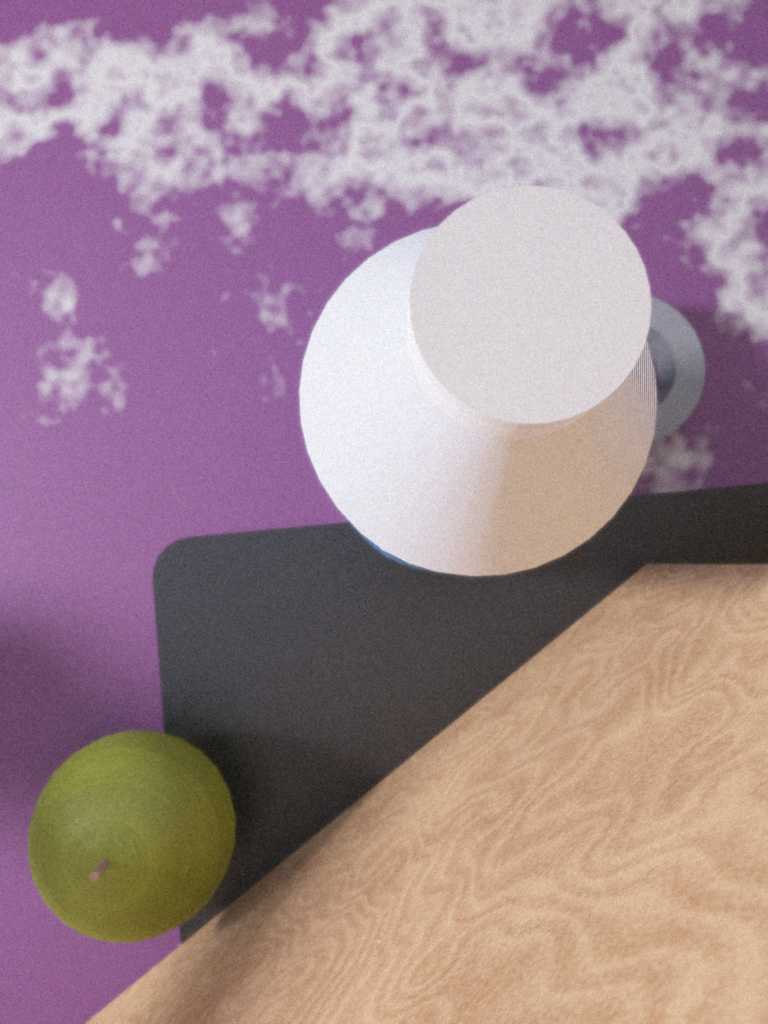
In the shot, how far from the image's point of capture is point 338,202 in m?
0.318

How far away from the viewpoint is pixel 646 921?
0.378 feet

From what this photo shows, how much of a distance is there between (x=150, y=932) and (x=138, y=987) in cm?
5.0

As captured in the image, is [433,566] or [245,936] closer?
[433,566]

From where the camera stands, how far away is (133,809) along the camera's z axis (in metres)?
0.252

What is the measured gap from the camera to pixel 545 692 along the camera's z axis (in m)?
0.254

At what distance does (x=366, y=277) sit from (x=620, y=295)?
6.5 cm

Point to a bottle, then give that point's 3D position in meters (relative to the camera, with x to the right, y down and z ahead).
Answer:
[498,363], at (0.014, -0.018, 0.109)

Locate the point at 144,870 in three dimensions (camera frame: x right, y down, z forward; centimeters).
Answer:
(-6.7, 10.1, 24.9)

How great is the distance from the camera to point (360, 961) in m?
0.173

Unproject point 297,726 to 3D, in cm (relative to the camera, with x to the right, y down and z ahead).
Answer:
(-3.0, 7.4, 30.7)

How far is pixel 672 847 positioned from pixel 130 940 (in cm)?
19.2

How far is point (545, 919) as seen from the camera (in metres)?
0.135

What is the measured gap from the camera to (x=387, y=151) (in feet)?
1.048

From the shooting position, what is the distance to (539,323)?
0.109 m

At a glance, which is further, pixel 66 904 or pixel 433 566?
pixel 66 904

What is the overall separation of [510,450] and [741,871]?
0.064m
